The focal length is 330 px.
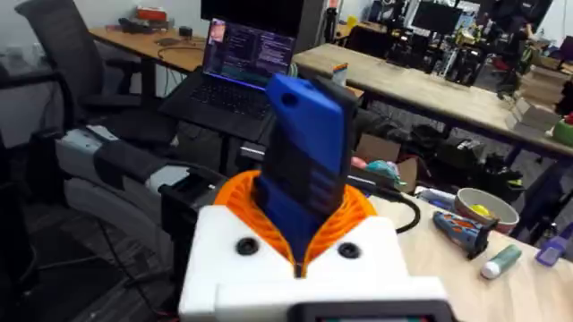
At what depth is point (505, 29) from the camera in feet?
18.49

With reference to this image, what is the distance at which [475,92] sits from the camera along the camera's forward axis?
7.866 feet

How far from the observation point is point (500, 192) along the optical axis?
229.8 centimetres

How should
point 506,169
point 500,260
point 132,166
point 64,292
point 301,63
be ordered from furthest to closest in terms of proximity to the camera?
1. point 506,169
2. point 301,63
3. point 64,292
4. point 500,260
5. point 132,166

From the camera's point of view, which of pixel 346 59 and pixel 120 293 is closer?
pixel 120 293

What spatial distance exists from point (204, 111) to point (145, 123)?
763 millimetres

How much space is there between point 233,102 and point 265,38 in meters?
0.24

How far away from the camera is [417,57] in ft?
8.82

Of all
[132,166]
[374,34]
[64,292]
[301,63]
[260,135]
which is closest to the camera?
[132,166]

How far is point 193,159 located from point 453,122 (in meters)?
1.66

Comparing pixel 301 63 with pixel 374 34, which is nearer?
pixel 301 63

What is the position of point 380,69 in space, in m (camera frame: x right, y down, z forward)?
(0.670, -0.644, 2.430)

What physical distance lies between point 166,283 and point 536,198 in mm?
2128

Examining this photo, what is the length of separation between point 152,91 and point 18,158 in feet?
2.76

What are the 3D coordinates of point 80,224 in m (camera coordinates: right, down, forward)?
(-1.060, 0.349, 1.650)

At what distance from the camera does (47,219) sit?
5.378ft

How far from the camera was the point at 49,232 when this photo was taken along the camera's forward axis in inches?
62.11

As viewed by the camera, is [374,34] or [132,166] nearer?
[132,166]

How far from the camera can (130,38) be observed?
185.7 centimetres

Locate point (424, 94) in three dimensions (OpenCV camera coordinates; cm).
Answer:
(85.6, -39.4, 208.9)

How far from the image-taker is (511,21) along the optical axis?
5559mm

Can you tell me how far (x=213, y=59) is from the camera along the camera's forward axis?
113.6 cm

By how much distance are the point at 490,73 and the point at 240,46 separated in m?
5.73
